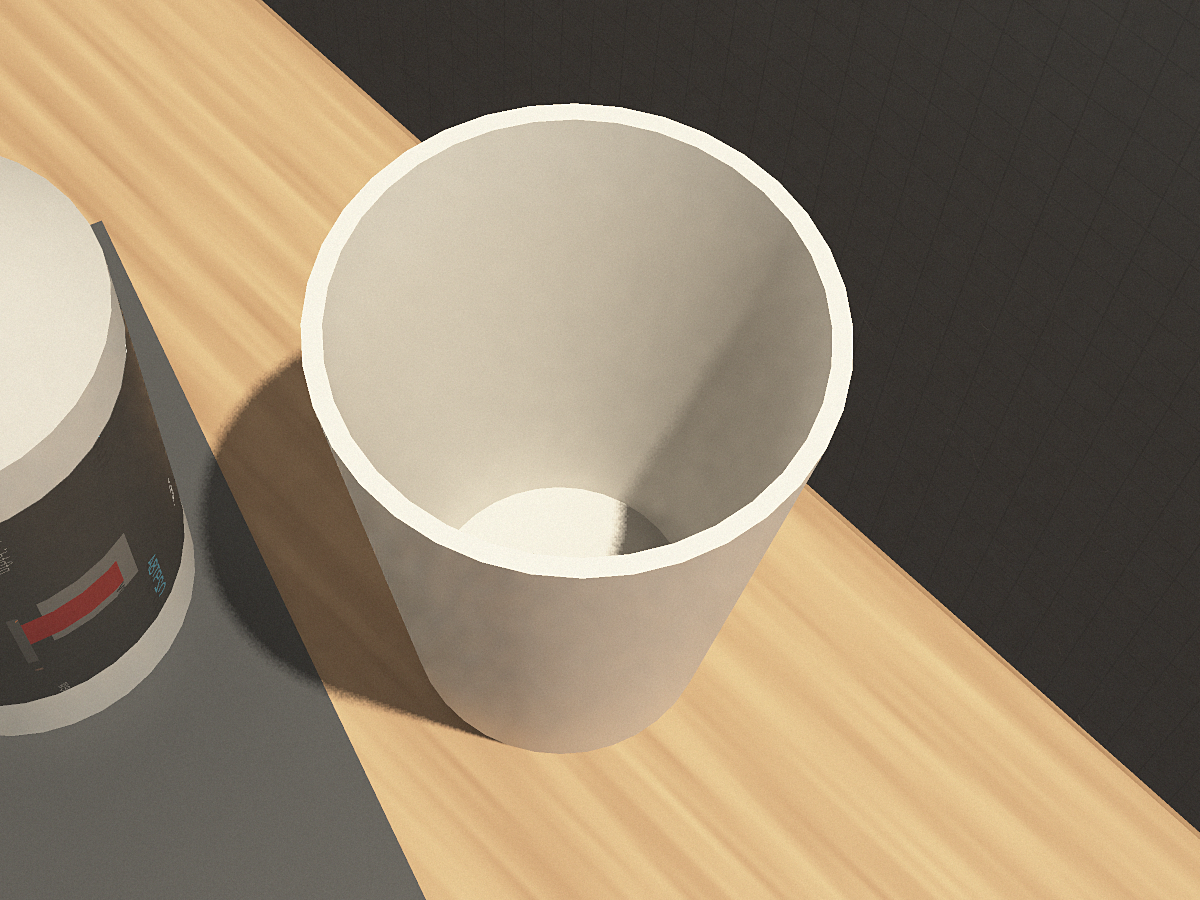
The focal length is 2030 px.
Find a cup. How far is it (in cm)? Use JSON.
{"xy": [573, 403], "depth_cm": 36.5}
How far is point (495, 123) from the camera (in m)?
0.30
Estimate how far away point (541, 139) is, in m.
0.31
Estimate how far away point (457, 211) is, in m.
0.31
